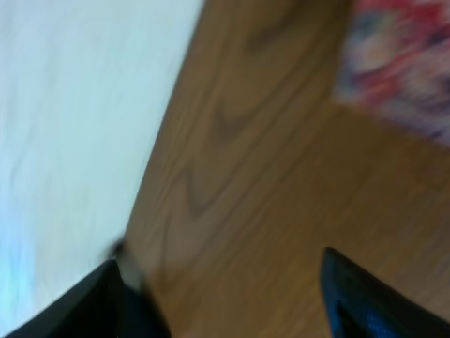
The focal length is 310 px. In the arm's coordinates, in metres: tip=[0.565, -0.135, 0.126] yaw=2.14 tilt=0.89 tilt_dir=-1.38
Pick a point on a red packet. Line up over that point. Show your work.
Red packet: pixel (427, 71)
Where the gripper would land: (379, 206)
Error right in the picture ≈ 0.020 m
Error up in the picture ≈ 0.075 m
Picture right, in the arm's axes = (cos(yaw), sin(yaw)) = (cos(2.14), sin(2.14)) = (-0.539, 0.842)
Picture up, in the arm's axes = (-sin(yaw), cos(yaw)) = (-0.842, -0.539)
Move = error right × picture right + error up × picture up = 0.020 × (-0.539, 0.842) + 0.075 × (-0.842, -0.539) = (-0.074, -0.024) m
Goal = tip + move = (0.565, -0.135) + (-0.074, -0.024) = (0.491, -0.159) m
Length of the move = √((-0.074)² + (-0.024)²) = 0.078 m
Lined up already (within 0.02 m)? 0.078 ≥ 0.02, so no
